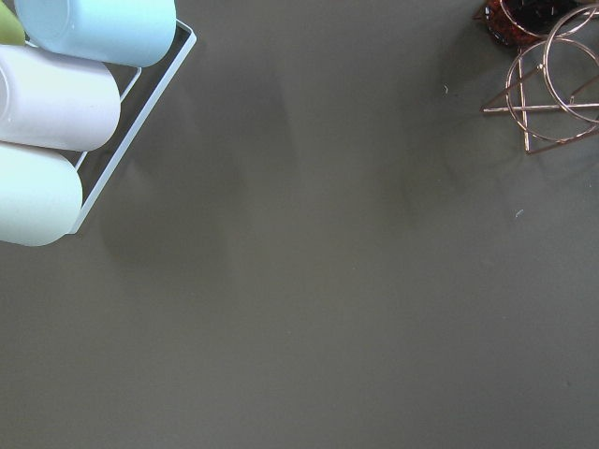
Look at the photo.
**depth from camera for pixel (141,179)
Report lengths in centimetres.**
41.9 centimetres

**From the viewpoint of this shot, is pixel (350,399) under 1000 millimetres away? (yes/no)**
Yes

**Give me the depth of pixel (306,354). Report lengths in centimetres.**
41.5 centimetres

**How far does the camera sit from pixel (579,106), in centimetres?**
41.6 centimetres

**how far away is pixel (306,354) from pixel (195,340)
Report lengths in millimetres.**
107 millimetres

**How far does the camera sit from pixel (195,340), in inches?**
16.4 inches

